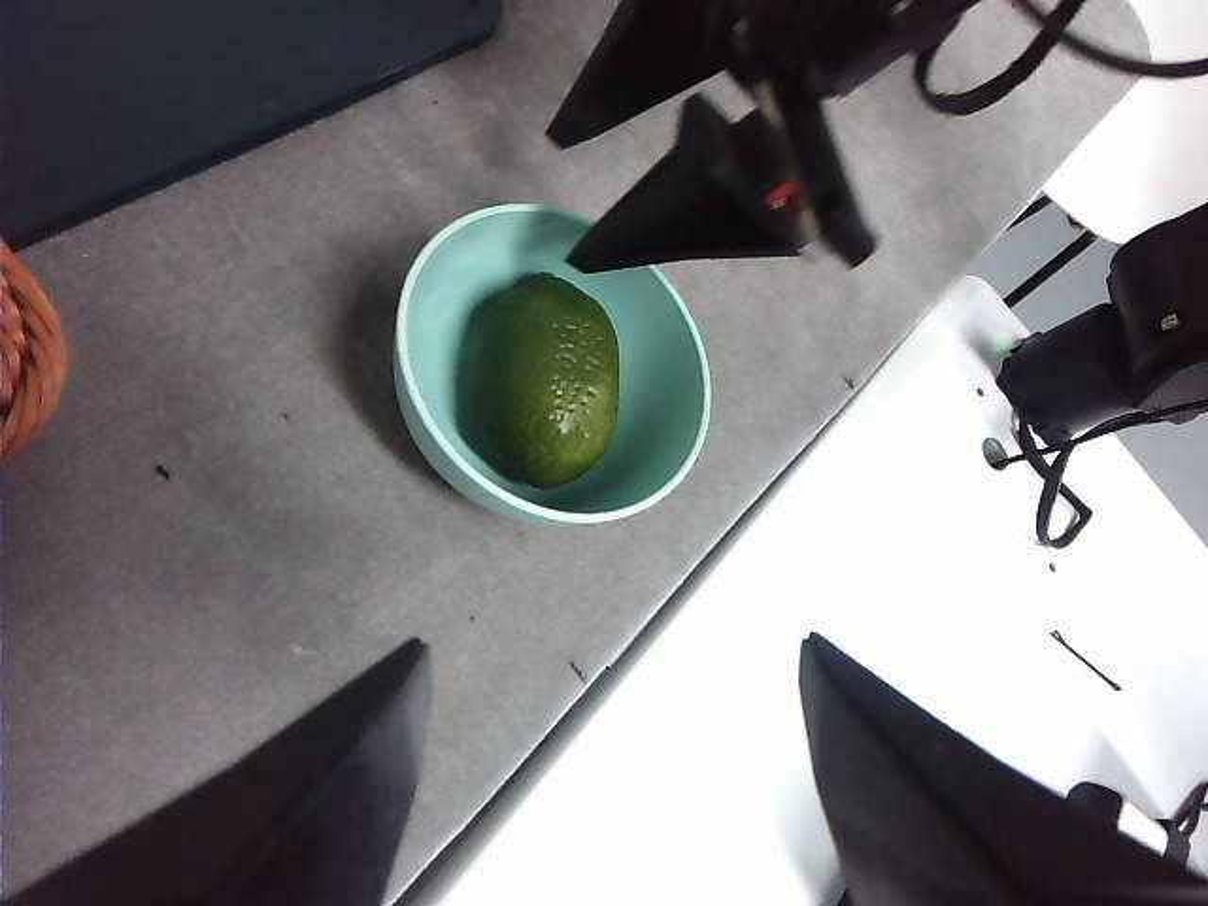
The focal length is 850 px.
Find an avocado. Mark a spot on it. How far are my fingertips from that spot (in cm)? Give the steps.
Where the fingertips would meet: pixel (625, 660), depth: about 12.3 cm
Avocado: pixel (544, 376), depth: about 30.3 cm
Ahead = object depth - fingertip depth = 30.3 - 12.3 = 18.0 cm
Right of the fingertips: about -2.7 cm
Down from the fingertips: about -5.7 cm
Distance = sqrt(ahead^2 + right^2 + down^2) = sqrt(18.0^2 + (-2.7)^2 + (-5.7)^2) = 19.1 cm
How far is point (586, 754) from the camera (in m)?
0.32
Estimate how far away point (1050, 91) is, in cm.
65.8
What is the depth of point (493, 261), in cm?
32.7
